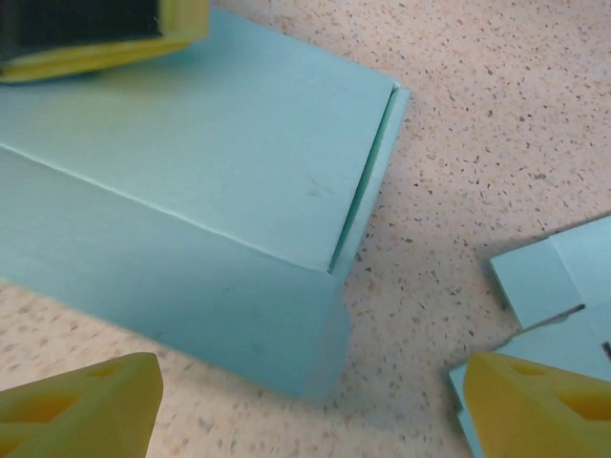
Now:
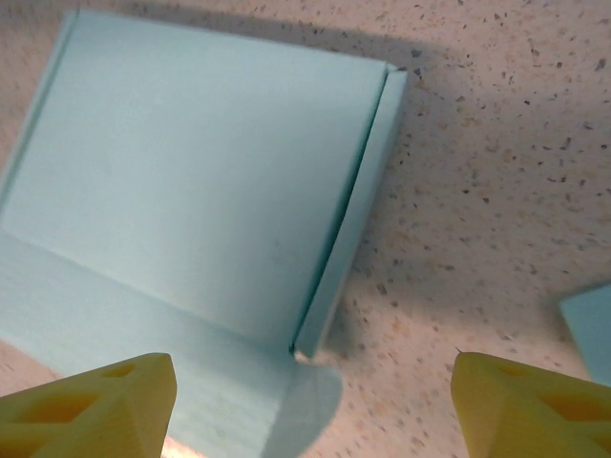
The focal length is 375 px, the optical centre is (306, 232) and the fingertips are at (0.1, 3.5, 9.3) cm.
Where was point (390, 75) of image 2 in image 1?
[399, 90]
